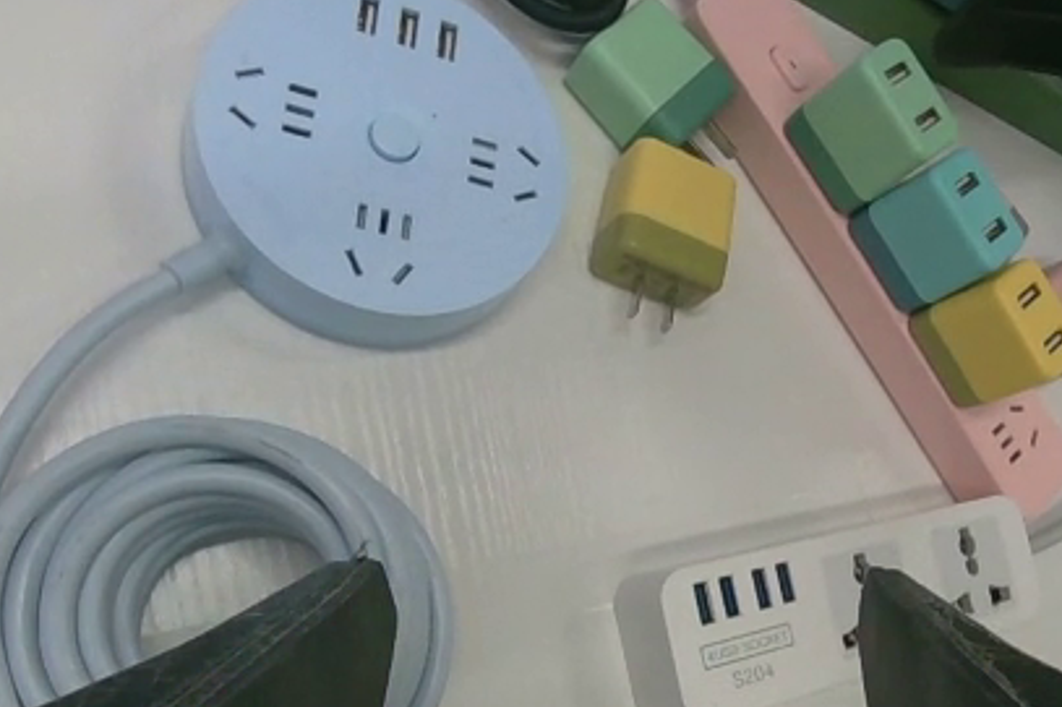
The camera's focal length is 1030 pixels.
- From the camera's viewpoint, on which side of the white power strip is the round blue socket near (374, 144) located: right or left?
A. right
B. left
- B
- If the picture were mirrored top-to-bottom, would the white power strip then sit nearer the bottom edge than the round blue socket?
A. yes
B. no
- B
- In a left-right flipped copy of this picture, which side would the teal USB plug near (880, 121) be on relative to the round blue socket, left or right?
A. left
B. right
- A
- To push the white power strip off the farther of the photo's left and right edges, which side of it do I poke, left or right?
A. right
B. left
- A
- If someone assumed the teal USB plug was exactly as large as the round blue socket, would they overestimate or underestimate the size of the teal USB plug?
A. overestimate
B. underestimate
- A
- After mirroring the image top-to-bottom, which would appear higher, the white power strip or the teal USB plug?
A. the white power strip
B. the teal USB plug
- A
